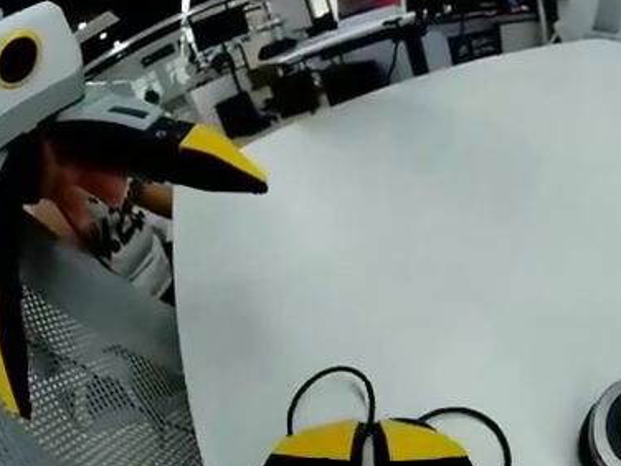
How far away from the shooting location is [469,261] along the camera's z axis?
0.176m

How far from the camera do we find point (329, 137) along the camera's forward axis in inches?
16.28

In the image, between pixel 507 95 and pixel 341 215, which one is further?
pixel 507 95

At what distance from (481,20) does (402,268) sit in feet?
7.151

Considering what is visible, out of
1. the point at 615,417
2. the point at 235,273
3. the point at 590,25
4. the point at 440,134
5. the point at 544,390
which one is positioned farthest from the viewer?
the point at 590,25

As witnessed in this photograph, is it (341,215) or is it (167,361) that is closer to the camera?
(167,361)

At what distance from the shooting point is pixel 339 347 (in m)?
0.163

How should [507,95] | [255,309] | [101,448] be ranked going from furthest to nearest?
[507,95] → [255,309] → [101,448]

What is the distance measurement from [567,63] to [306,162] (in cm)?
53.7

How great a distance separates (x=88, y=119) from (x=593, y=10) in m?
2.579

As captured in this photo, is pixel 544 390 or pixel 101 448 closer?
pixel 544 390

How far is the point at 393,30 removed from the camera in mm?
522

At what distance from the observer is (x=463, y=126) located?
0.326m

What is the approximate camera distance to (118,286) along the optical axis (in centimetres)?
22.8

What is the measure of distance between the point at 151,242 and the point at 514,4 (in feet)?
8.697

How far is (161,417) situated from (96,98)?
181mm

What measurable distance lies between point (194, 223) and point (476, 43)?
210.4 cm

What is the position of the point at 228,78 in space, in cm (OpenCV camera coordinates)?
(-92.9, -165.1, 345.9)

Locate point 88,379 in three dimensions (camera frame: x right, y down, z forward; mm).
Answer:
(-127, 77, 154)

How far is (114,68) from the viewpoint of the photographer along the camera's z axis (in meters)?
4.514

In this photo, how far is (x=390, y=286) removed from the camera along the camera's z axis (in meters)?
0.184

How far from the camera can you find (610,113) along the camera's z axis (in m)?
0.266

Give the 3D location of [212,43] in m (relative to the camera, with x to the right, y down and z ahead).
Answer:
(-1.055, -1.887, 3.075)
